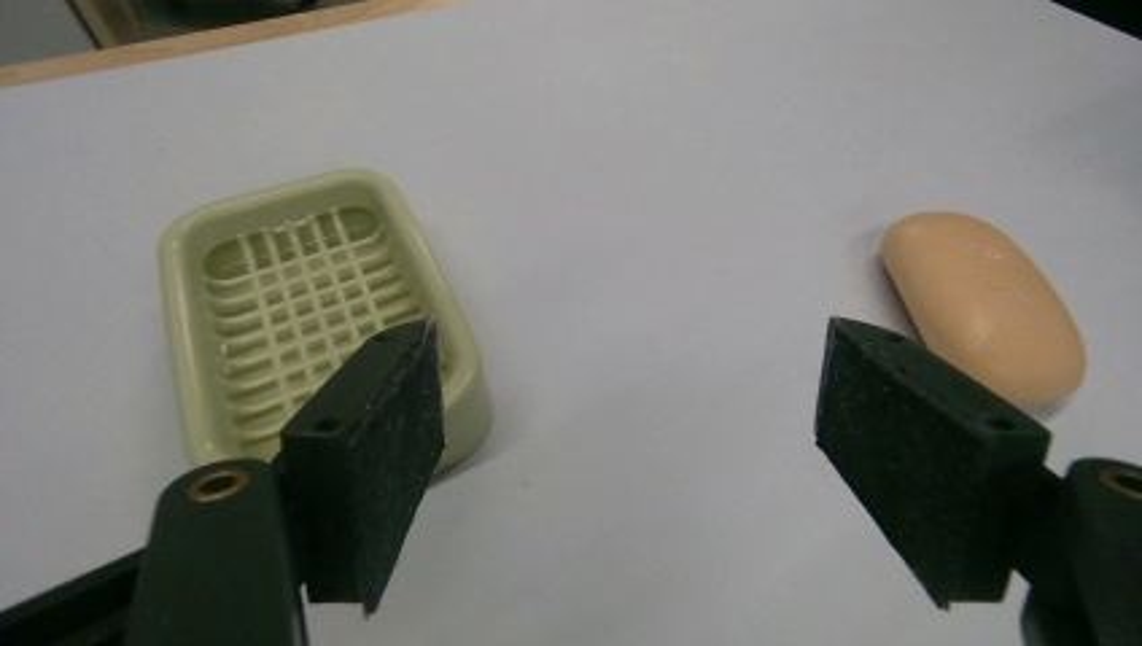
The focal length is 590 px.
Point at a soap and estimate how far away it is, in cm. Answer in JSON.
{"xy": [987, 308], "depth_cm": 21.0}
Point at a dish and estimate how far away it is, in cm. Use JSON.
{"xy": [311, 316], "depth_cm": 20.5}
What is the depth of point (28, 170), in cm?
27.2
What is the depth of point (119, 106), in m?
0.306
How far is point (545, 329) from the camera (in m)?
0.227
